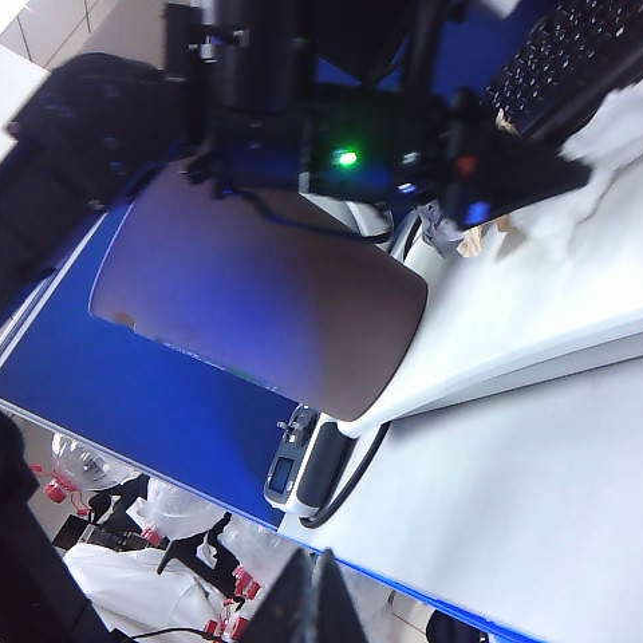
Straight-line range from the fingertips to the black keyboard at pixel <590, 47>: 42.1 cm.
